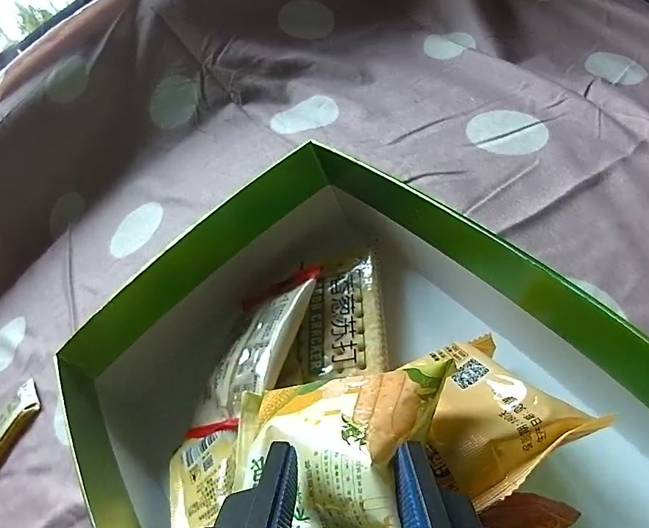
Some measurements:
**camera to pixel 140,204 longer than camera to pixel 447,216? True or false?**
True

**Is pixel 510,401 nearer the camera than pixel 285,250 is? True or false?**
True

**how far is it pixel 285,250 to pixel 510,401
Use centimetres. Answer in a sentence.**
Measured point to point, pixel 285,250 and pixel 510,401 are 18.0 cm apart.

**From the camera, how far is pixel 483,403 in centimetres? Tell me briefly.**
The range from the camera to pixel 483,403 is 14.9 cm.

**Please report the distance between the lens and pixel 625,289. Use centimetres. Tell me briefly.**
The camera sees pixel 625,289 at a depth of 21.3 cm.

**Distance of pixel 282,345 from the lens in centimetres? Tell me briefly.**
The picture puts pixel 282,345 at a depth of 21.7 cm.

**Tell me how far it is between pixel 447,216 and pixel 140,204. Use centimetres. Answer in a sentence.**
The vector from pixel 447,216 to pixel 140,204 has a length of 36.2 cm.

